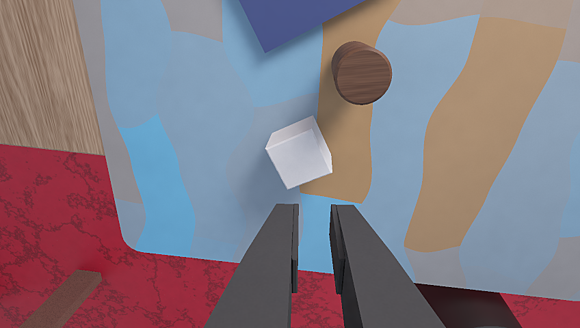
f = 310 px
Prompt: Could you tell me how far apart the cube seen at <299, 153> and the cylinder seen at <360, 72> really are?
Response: About 7.0 cm

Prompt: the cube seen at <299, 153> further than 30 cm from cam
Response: No

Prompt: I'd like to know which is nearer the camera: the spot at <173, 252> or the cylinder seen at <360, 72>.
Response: The cylinder seen at <360, 72>

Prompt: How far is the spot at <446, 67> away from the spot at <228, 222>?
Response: About 21.5 cm

